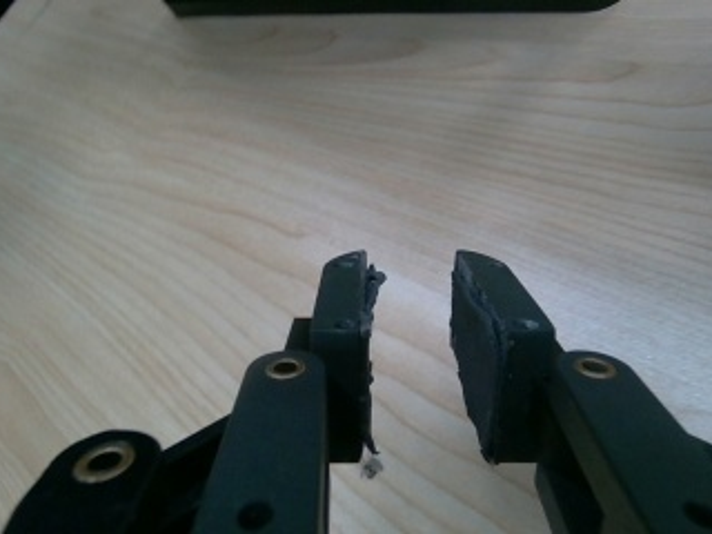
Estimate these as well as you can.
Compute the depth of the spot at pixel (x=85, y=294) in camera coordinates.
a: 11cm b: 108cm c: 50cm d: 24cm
d

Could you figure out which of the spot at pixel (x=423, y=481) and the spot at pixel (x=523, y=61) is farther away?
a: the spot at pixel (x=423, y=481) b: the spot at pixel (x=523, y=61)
b

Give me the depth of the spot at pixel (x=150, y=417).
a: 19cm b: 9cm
a

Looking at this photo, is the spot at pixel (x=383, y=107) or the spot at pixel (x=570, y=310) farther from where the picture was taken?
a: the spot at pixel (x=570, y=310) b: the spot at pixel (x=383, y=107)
b

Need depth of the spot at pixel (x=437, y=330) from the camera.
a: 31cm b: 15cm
b

